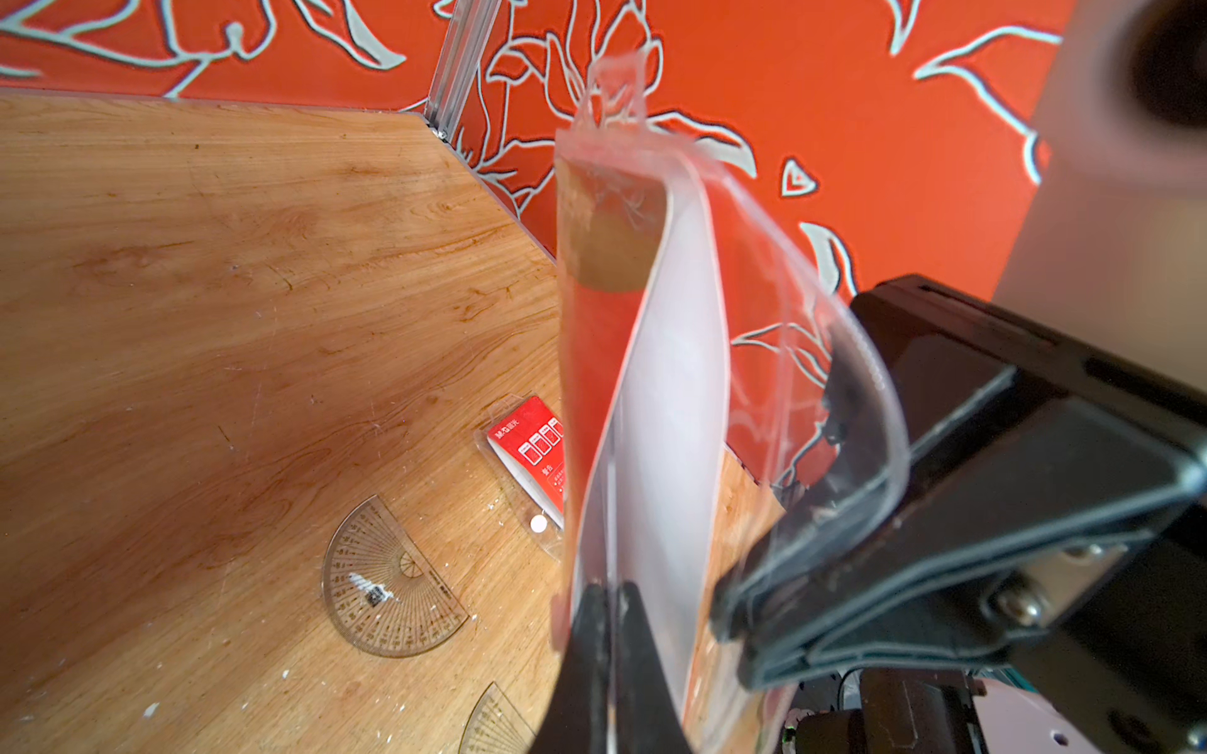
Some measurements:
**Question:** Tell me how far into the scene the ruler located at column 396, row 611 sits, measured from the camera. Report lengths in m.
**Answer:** 0.255 m

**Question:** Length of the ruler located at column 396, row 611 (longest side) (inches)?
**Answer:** 3.4 in

